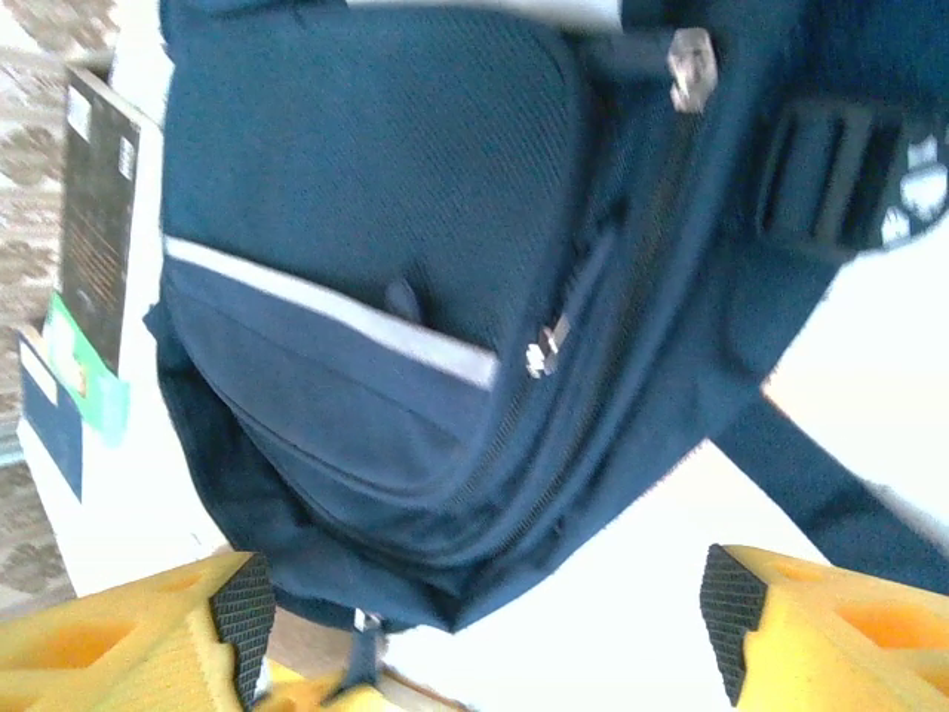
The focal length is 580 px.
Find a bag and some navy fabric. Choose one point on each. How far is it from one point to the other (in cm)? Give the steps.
Bag: pixel (493, 258), depth ≈ 17.1 cm
Navy fabric: pixel (828, 503), depth ≈ 17.5 cm
Gap across the image ≈ 12.6 cm
Depth gap = 17.5 - 17.1 = 0.4 cm
Distance = sqrt(gap across the image^2 + depth gap^2) = sqrt(12.6^2 + 0.4^2) = 12.6 cm
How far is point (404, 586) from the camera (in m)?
0.223
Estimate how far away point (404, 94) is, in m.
0.184
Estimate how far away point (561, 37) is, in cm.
15.1
